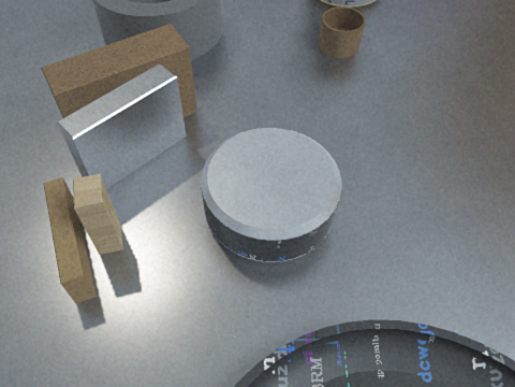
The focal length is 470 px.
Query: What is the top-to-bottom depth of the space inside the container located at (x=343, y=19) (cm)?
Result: 1.9 cm
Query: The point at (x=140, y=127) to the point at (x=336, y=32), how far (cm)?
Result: 18.3 cm
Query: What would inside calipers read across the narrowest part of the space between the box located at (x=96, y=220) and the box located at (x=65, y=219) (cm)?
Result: 0.7 cm
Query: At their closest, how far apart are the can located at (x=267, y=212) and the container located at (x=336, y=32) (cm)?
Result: 12.2 cm
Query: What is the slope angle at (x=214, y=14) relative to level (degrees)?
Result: 90°
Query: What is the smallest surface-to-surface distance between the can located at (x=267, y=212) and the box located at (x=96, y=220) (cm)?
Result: 5.5 cm
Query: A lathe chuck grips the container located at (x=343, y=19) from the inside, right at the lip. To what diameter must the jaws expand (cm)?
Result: 3.2 cm
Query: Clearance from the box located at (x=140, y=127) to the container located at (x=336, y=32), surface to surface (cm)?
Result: 14.7 cm
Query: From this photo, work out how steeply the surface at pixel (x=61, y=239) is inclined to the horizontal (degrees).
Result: 0°
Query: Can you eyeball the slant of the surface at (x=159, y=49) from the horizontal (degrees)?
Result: 1°
